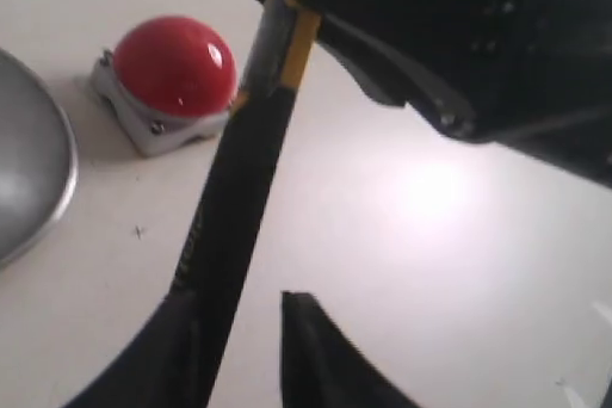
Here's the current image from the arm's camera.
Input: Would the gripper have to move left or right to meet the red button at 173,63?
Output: left
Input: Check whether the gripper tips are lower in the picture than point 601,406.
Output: no
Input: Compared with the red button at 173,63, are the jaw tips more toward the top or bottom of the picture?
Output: bottom
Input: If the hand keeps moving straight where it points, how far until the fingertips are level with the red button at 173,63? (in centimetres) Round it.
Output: roughly 30 centimetres
